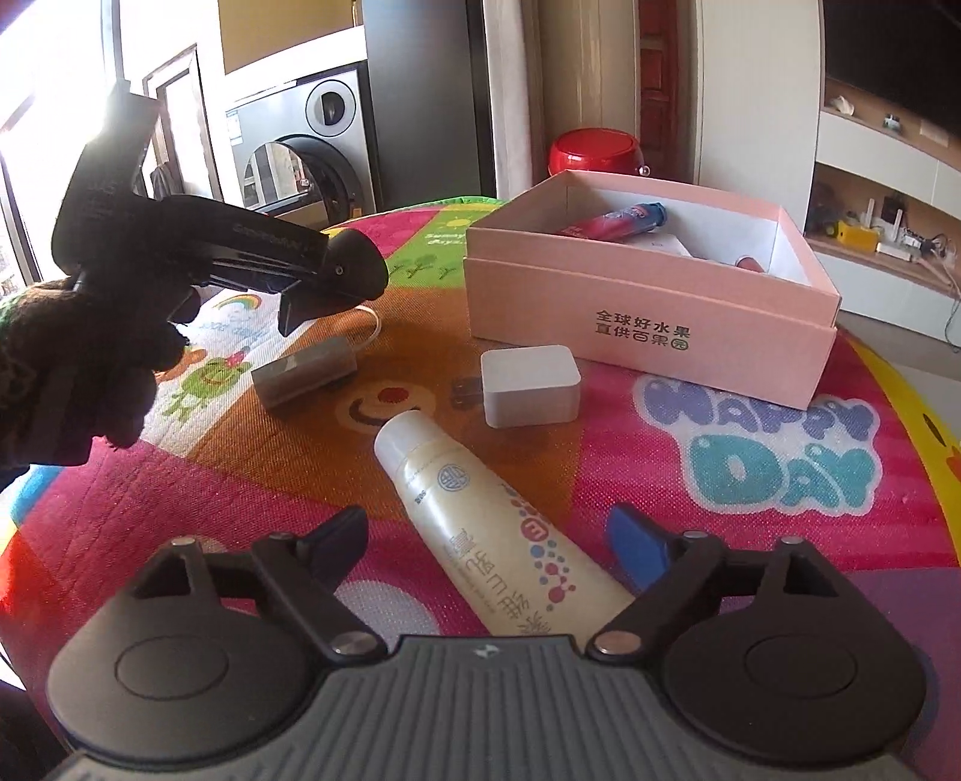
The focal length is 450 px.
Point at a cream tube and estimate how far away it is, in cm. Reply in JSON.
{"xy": [481, 516], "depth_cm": 13.6}
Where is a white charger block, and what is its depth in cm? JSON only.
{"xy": [531, 385], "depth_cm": 19.2}
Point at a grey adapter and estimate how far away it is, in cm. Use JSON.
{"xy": [303, 372], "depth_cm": 22.6}
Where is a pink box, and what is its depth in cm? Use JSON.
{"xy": [648, 312], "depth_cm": 20.5}
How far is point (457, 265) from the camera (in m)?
0.356
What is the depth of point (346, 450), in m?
0.198
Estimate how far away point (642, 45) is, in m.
1.224
